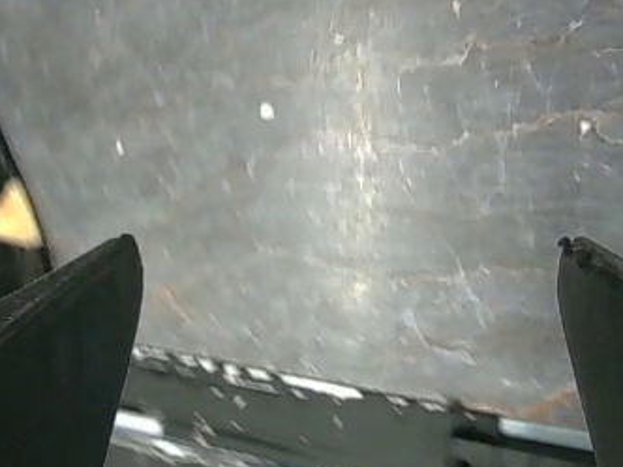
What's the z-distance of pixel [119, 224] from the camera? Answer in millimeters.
439 millimeters.
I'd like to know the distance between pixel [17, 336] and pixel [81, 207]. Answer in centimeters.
The distance is about 36.3 centimeters.
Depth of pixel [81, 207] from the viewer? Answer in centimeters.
Looks like 44.7 centimeters.
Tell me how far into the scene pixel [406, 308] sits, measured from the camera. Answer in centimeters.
It's about 37.9 centimeters away.
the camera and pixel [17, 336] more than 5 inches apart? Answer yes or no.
no
